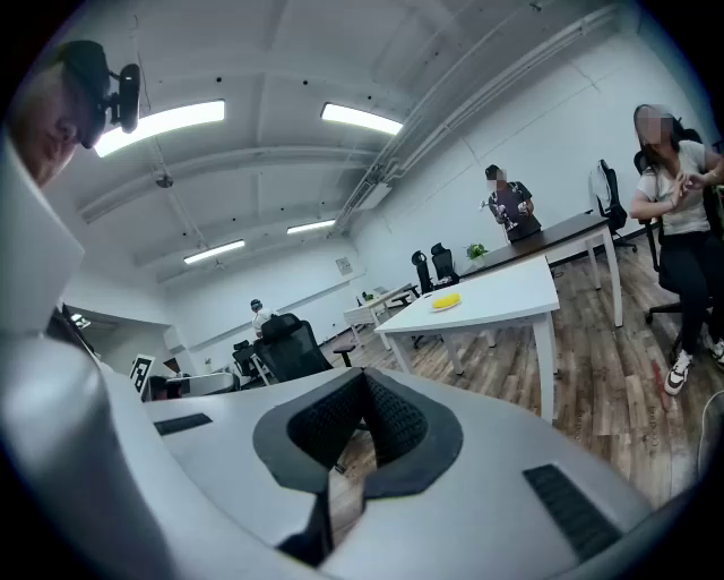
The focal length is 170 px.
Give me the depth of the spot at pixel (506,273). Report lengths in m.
It's about 0.77 m away.
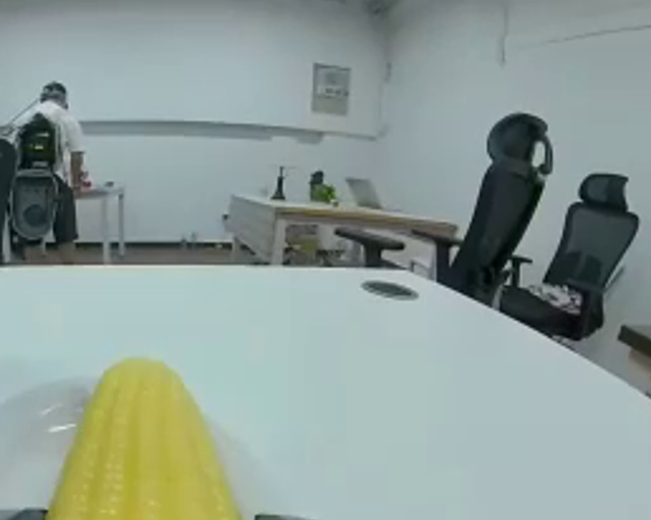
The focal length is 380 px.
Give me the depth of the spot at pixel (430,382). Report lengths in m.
It's about 0.27 m away.
